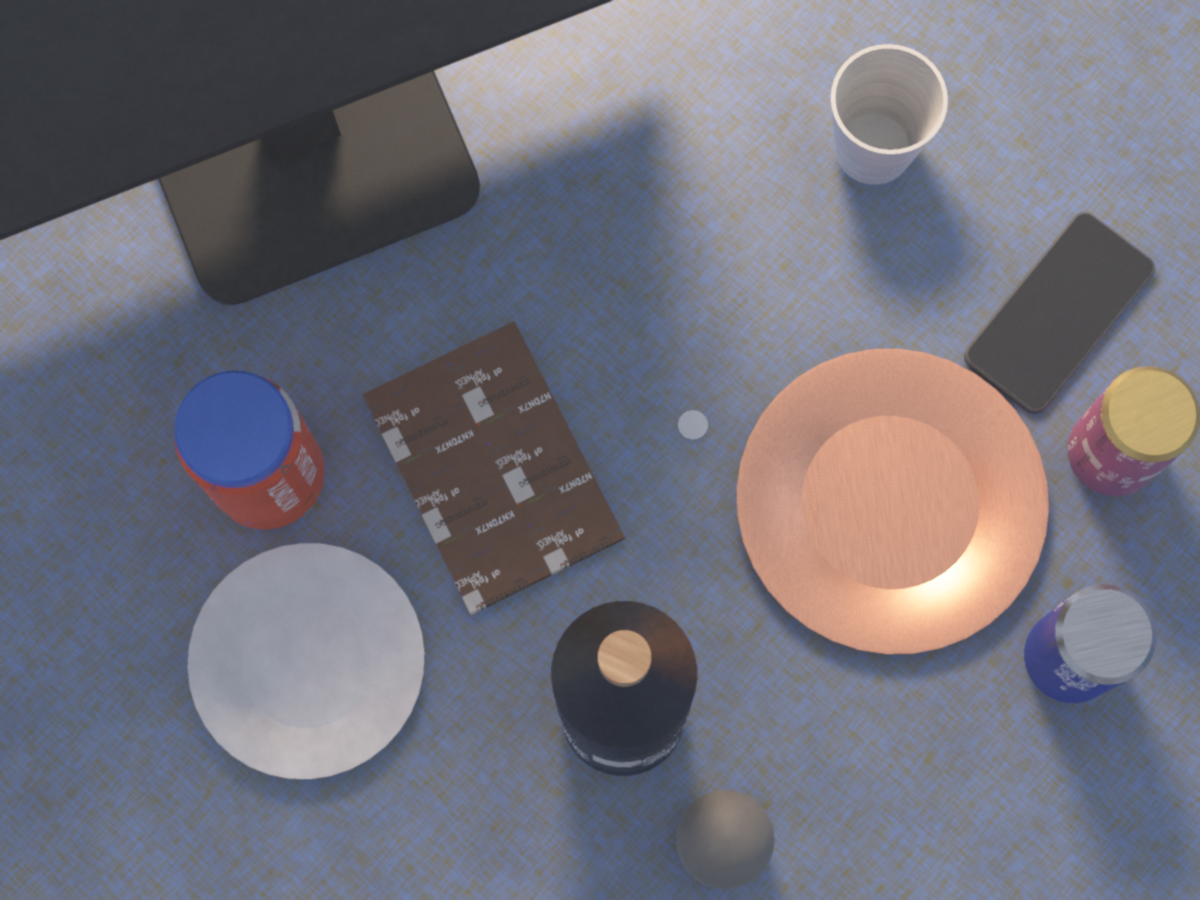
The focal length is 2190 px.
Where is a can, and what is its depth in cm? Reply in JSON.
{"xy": [1133, 431], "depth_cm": 145.4}
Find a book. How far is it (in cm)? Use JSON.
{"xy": [493, 467], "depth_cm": 156.7}
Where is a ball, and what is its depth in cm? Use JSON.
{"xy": [725, 839], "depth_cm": 145.2}
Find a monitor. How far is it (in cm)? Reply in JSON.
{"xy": [234, 87], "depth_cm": 145.1}
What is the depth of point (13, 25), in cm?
125.7
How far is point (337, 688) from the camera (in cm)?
153.9
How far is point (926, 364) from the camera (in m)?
1.577
